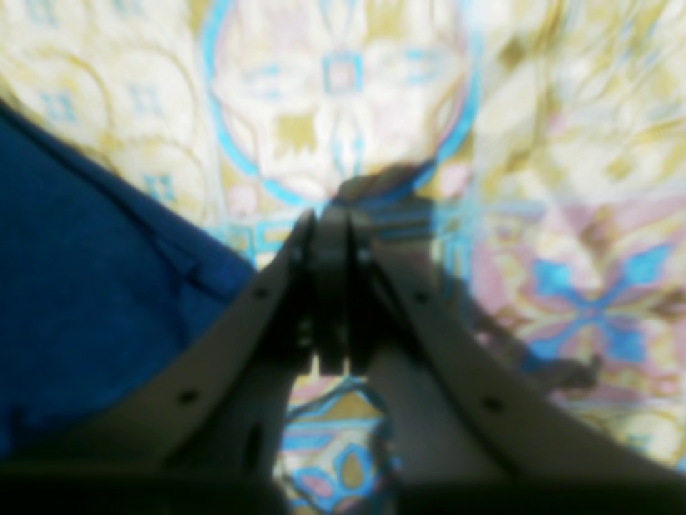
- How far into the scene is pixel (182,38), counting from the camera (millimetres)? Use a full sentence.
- The distance from the camera to pixel (182,38) is 119 millimetres.
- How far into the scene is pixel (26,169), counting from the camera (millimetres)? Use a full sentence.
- The distance from the camera to pixel (26,169) is 118 millimetres.
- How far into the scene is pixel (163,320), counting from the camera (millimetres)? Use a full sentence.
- The distance from the camera to pixel (163,320) is 131 millimetres.
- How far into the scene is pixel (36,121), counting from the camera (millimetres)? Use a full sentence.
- The distance from the camera to pixel (36,121) is 124 millimetres.
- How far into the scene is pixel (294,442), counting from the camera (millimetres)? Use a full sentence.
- The distance from the camera to pixel (294,442) is 164 millimetres.
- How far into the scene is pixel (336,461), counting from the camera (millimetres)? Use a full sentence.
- The distance from the camera to pixel (336,461) is 167 millimetres.
